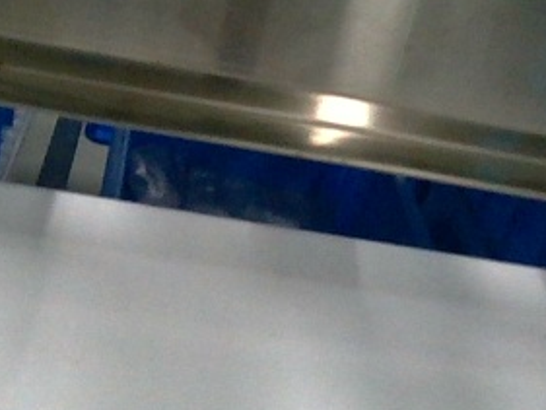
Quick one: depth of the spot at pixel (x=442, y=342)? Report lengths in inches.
15.3 in

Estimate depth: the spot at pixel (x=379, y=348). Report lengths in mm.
376 mm

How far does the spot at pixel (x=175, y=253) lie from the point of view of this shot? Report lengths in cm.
38.3 cm

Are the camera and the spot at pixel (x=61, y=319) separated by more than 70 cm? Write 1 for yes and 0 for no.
0

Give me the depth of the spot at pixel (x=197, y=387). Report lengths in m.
0.333 m

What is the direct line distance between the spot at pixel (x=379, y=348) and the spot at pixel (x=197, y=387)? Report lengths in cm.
9.3 cm

